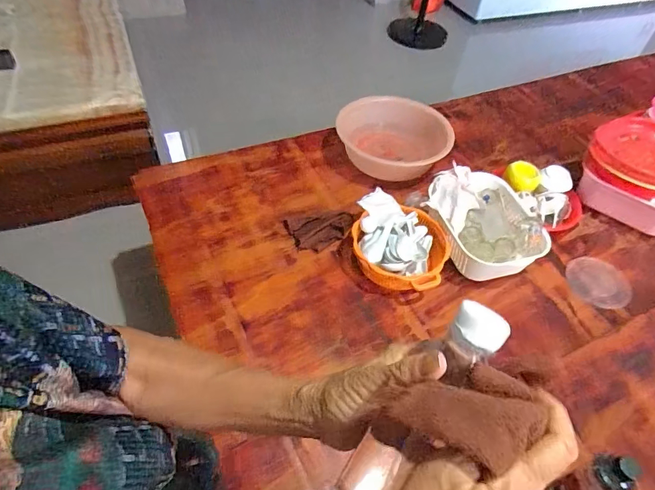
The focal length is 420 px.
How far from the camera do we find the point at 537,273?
0.995 metres

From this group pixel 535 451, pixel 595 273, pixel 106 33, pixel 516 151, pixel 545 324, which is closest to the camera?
pixel 535 451

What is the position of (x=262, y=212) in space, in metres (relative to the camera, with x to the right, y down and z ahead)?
(-0.167, -0.085, 1.085)

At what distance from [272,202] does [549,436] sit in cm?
94.3

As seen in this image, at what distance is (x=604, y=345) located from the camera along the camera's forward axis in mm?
890

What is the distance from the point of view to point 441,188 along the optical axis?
1.020m

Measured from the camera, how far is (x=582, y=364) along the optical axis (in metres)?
0.858

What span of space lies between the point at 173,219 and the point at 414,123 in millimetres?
755

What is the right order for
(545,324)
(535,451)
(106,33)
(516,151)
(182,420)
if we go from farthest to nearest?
1. (106,33)
2. (516,151)
3. (545,324)
4. (182,420)
5. (535,451)

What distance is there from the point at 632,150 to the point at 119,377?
1324mm

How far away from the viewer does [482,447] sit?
0.216m

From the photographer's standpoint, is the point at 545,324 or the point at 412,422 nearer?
the point at 412,422

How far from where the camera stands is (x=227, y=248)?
1000mm

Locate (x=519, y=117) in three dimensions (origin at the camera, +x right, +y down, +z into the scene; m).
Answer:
(0.661, -0.440, 1.451)

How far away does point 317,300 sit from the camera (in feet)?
3.029

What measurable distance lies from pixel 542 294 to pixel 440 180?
1.165 ft

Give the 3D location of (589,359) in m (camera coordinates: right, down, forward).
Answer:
(0.539, 0.236, 0.865)

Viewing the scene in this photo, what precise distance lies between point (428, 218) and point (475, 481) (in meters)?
0.812

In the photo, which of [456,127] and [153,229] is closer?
[153,229]

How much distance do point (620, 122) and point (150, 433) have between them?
4.352 feet

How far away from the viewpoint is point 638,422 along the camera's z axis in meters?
0.780

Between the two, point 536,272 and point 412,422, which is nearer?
point 412,422

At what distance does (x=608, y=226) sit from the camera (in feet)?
3.691
